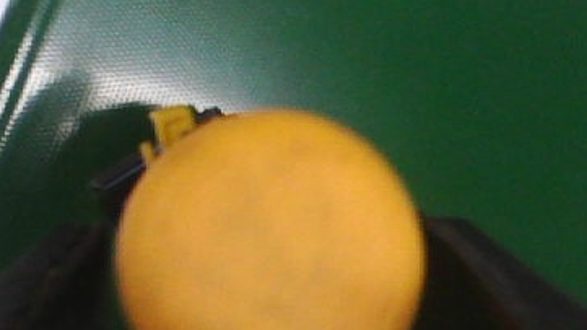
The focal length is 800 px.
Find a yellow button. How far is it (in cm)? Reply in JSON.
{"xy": [273, 259], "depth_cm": 10.0}
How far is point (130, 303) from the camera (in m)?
0.104
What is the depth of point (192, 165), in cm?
10.6
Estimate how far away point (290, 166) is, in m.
0.105
